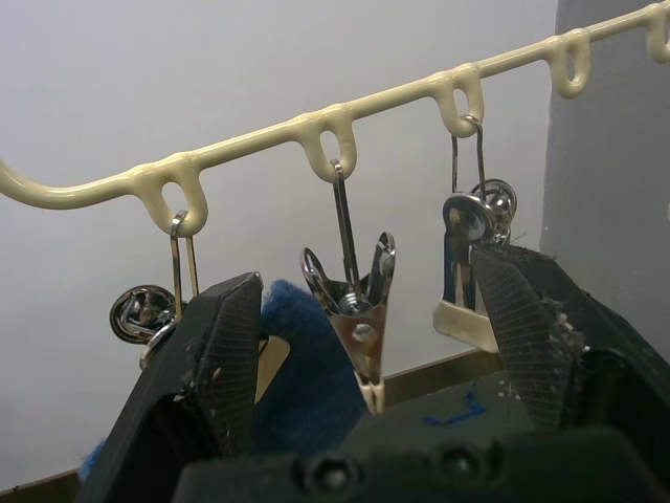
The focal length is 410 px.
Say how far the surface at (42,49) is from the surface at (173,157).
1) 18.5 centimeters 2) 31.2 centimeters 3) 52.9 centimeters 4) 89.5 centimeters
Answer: 3)
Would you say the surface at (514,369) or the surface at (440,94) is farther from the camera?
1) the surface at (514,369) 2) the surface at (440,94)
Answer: 2)
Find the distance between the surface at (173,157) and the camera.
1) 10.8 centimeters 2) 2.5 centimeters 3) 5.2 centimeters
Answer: 1)
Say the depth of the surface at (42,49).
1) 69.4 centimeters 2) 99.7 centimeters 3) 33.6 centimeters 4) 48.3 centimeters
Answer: 4)
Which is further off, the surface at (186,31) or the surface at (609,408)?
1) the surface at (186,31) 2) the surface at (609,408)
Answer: 1)
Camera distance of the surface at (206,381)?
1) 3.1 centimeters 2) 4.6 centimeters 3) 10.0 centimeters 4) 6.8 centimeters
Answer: 4)
